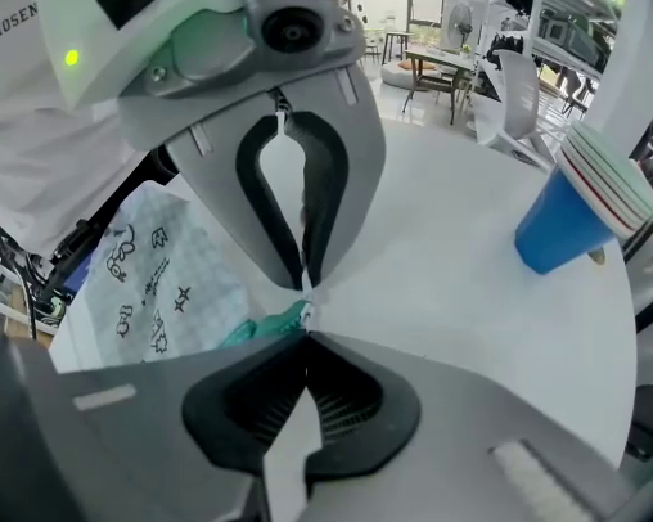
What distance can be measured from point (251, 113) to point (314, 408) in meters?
0.16

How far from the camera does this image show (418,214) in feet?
0.48

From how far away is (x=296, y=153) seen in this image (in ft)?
0.64

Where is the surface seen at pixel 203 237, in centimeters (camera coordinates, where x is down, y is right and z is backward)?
(-1.7, -9.7, -13.5)

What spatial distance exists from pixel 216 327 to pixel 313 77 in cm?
14.6

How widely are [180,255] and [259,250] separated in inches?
2.70

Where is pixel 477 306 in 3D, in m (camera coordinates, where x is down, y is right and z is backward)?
(0.032, 0.100, -0.112)

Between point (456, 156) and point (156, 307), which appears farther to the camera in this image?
point (456, 156)

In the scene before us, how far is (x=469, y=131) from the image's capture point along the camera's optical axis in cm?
153.0

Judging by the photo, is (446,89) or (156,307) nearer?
(156,307)

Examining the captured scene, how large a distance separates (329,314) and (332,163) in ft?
0.29

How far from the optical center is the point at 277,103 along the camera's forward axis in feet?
0.25

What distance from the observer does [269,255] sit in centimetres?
10.9

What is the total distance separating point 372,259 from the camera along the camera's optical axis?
0.437 feet

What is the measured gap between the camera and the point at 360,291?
0.406 feet

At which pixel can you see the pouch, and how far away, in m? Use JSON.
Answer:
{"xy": [158, 273], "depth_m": 0.117}

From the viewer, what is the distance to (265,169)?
187 millimetres

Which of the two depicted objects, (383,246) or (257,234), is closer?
(257,234)
